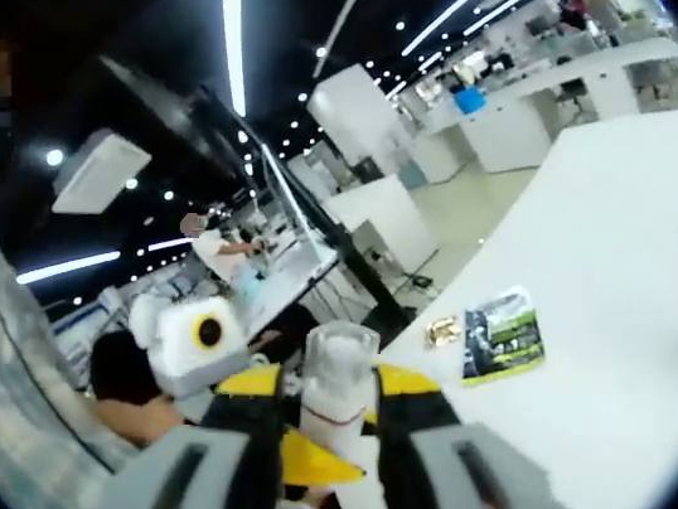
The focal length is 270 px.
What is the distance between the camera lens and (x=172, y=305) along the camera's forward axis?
16.8 centimetres

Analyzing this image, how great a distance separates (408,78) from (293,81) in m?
2.671

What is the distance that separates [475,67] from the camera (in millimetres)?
3627

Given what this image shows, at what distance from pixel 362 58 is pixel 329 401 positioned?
215.78 inches

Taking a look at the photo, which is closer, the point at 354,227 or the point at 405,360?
the point at 405,360

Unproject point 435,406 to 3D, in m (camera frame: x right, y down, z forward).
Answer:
(0.033, 0.051, 0.075)

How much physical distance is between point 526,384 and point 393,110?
4.787m

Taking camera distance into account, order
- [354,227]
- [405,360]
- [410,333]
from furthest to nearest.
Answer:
[354,227]
[410,333]
[405,360]

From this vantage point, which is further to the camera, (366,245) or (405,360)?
(366,245)

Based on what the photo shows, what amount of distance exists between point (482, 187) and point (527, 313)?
2672 millimetres

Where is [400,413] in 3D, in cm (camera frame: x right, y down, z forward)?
(2.0, 5.2, 7.3)

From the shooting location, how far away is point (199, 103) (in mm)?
528

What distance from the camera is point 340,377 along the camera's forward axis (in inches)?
4.33

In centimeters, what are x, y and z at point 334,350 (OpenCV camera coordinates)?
(-0.2, 4.3, 11.1)

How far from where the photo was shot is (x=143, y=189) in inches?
118.63

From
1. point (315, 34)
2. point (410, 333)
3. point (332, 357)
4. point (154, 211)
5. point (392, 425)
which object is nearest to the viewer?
point (392, 425)

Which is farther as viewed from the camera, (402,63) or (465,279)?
(402,63)

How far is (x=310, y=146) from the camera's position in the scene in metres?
5.168

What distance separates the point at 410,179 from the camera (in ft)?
13.526

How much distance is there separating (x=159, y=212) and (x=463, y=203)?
475.1 cm

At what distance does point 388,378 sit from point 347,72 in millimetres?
5056

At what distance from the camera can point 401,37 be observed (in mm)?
3761

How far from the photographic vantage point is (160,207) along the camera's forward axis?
12.641 feet
